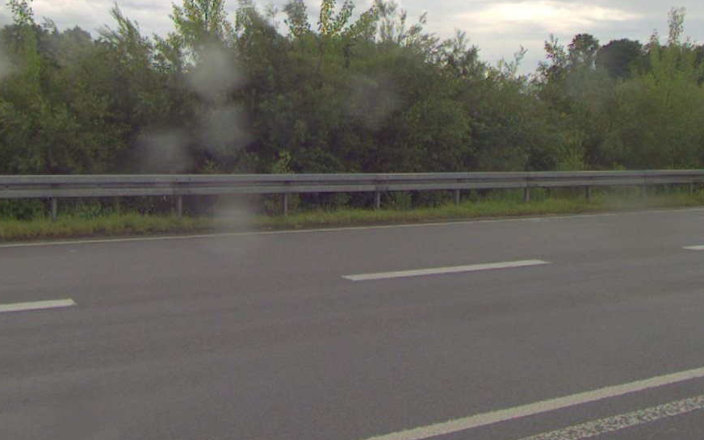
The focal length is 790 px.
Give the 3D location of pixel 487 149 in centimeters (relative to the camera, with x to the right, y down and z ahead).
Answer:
(345, -177, 2112)

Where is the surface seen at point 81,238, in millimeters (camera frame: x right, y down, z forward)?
(-3386, 240, 9742)

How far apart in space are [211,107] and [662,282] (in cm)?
1000

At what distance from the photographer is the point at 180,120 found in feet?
59.0

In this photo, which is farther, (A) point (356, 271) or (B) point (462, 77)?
(B) point (462, 77)

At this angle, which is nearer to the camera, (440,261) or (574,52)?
(440,261)

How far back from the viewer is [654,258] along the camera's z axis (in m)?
10.2

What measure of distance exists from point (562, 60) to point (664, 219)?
1415 cm

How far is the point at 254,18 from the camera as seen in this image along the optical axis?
17726 millimetres

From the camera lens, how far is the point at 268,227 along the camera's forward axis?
11.8 meters

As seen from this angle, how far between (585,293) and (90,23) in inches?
552

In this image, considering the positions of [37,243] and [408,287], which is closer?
[408,287]

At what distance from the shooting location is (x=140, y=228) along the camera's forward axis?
37.3 feet

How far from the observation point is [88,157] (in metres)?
14.9

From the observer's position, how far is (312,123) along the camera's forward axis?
715 inches

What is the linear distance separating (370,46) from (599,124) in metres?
9.89

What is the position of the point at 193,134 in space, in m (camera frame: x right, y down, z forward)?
(-3.48, -1.79, 17.11)

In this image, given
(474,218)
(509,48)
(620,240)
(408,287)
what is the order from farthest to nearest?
(509,48) → (474,218) → (620,240) → (408,287)

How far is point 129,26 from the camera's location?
55.0 ft

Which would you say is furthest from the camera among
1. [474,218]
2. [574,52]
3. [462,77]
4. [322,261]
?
[574,52]

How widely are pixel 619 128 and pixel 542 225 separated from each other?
16.6m

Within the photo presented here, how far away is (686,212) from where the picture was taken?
1603 centimetres

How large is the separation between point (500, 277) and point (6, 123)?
969 cm
